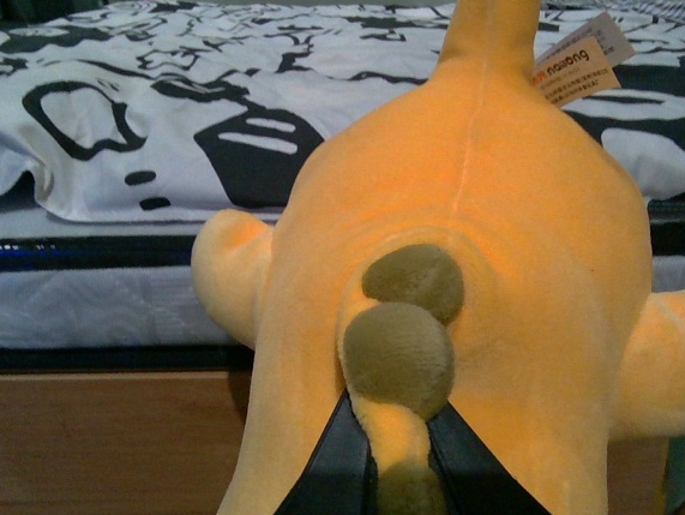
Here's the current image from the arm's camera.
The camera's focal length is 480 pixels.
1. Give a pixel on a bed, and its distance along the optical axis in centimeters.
(140, 127), 28.3 cm
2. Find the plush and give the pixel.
(474, 210)
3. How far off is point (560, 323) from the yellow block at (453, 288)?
I can't see the yellow block here.
